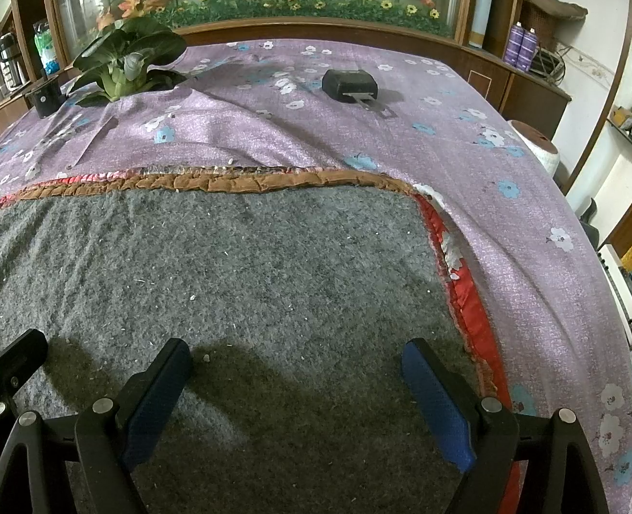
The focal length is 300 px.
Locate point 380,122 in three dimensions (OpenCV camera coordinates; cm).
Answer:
(6.2, -12.6, 25.5)

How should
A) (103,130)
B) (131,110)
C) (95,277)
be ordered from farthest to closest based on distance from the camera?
(131,110)
(103,130)
(95,277)

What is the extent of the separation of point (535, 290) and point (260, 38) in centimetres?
124.0

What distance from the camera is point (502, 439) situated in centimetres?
5.3

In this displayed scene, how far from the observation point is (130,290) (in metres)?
0.127

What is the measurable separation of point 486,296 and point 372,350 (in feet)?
0.244

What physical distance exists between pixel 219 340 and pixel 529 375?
0.150 meters

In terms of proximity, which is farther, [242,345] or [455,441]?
[242,345]

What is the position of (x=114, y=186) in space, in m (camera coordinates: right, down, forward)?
(-0.137, -0.050, 0.167)

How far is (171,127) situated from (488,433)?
0.924 ft

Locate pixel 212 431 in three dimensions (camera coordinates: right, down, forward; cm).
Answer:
(-3.8, 6.6, 9.3)

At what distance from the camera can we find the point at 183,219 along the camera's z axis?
15.6 centimetres

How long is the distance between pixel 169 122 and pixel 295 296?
0.657 feet

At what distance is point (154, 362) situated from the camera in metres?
0.084

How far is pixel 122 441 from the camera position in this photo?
51 mm

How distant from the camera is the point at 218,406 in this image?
9.9 centimetres

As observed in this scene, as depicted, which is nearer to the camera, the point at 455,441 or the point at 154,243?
the point at 455,441

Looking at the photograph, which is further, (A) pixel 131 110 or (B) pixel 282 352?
(A) pixel 131 110

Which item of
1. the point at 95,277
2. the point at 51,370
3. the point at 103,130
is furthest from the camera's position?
the point at 103,130

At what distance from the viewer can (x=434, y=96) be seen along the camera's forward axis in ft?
1.037

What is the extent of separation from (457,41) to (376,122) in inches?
47.79

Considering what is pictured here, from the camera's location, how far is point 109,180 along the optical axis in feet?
0.557

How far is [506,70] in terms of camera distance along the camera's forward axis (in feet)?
2.941
